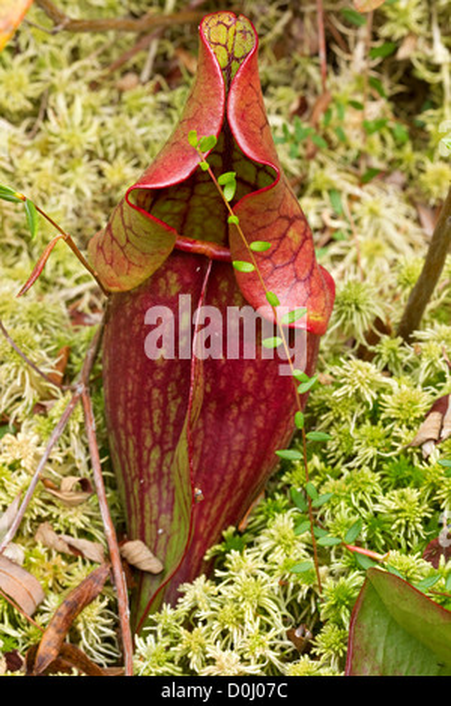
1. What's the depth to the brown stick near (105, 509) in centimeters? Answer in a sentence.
It's about 33.1 centimeters away.
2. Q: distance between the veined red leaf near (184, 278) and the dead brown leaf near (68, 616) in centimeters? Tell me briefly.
Looks like 9.7 centimeters.
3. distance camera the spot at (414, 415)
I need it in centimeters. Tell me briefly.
Roughly 34.1 centimeters.
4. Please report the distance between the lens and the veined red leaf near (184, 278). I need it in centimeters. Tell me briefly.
About 30.9 centimeters.
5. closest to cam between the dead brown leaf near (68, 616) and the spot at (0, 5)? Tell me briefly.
The spot at (0, 5), by the look of it.
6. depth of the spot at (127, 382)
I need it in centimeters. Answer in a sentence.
The depth is 32.2 centimeters.
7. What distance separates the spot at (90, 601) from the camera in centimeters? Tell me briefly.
Roughly 32.3 centimeters from the viewpoint.
